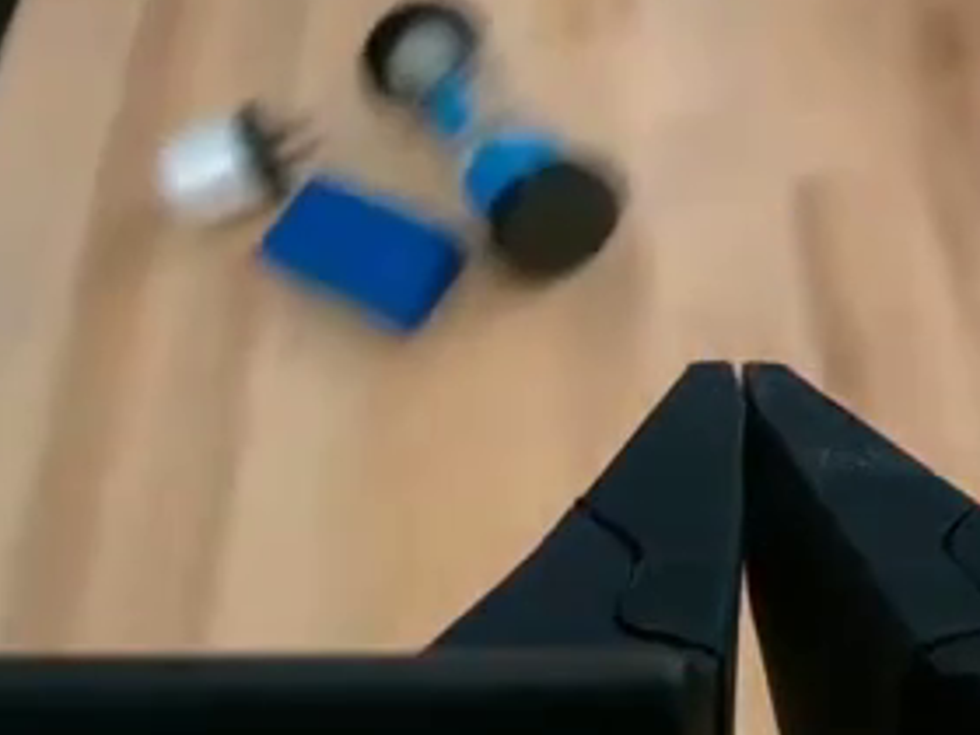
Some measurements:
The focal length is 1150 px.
Judging by the image, how wide do you think the blue block at column 348, row 239 is? Round it. -> 4 cm
What's the camera depth reading for the blue block at column 348, row 239? Round it. -> 37 cm
